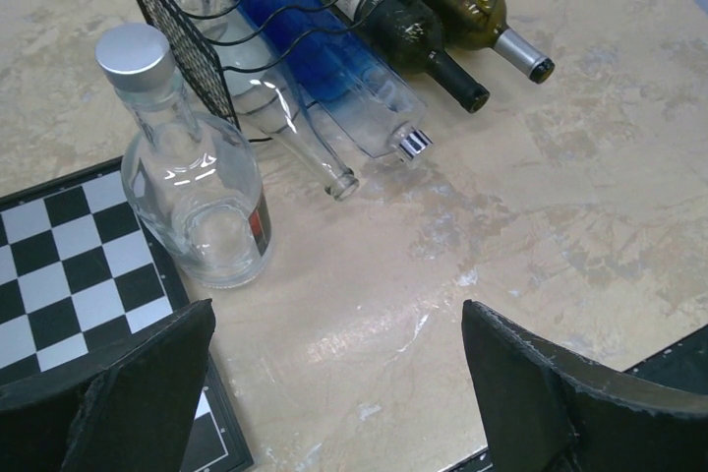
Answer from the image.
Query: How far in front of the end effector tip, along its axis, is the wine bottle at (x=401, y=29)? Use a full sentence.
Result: Along the tool axis, the wine bottle at (x=401, y=29) sits beyond the tool tip by 39.6 cm.
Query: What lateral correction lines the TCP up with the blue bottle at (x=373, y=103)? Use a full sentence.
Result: The horizontal offset in the image from the tool tip to the blue bottle at (x=373, y=103) is 2.1 cm to the right.
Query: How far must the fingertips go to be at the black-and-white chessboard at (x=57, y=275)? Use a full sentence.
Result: The black-and-white chessboard at (x=57, y=275) is located 33.8 cm from the end effector's fingertips.
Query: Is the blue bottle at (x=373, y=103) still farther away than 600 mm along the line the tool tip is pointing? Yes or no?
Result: No
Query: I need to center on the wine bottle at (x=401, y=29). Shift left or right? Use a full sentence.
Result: To reach the wine bottle at (x=401, y=29), the hand has to go right.
